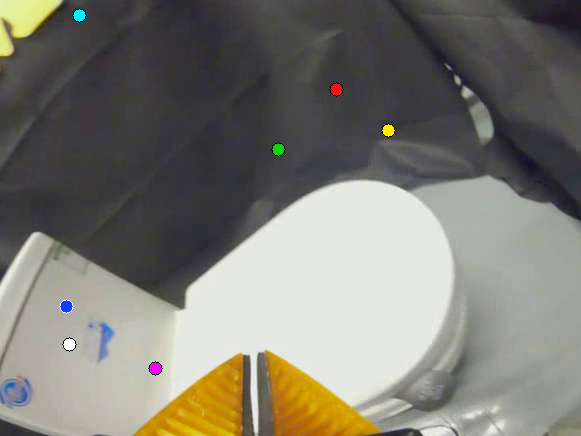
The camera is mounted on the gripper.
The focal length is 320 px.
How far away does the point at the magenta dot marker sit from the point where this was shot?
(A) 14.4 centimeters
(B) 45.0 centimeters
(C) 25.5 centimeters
(B)
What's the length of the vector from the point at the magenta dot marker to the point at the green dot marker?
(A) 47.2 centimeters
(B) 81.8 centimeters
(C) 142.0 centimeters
(B)
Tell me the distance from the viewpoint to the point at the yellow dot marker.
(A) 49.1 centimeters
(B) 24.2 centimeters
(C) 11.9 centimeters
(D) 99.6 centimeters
(D)
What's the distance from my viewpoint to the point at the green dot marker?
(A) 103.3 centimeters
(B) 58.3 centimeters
(A)
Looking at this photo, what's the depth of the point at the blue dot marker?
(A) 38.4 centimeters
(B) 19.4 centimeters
(A)
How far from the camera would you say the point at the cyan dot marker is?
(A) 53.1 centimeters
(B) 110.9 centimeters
(A)
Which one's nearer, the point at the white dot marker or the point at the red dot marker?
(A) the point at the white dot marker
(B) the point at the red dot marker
(A)
